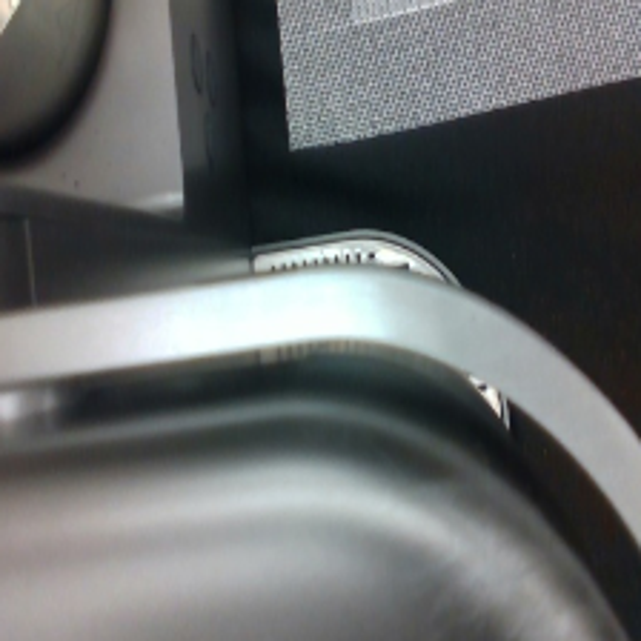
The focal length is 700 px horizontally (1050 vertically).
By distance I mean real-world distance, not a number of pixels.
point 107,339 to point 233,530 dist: 33 mm
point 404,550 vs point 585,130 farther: point 585,130
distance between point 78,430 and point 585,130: 337 mm
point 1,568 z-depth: 88 mm
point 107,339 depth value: 105 mm
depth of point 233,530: 85 mm
